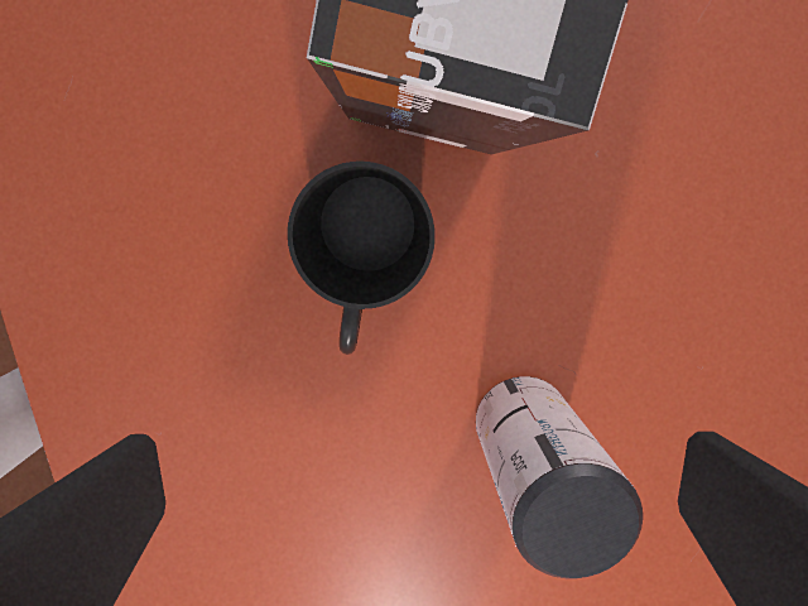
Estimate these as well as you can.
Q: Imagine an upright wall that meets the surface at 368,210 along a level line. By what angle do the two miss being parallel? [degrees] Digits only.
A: 90
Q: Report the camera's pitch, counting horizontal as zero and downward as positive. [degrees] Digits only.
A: 76
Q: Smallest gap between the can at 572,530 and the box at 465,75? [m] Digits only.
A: 0.152
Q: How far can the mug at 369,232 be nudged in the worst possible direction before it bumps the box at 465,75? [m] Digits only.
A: 0.024
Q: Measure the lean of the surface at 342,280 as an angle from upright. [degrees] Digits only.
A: 4
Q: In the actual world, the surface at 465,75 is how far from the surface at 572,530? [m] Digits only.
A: 0.216
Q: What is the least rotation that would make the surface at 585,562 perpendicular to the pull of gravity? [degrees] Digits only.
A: 0
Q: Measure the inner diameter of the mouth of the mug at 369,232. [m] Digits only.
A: 0.070
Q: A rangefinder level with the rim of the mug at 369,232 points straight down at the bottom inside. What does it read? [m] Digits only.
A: 0.075
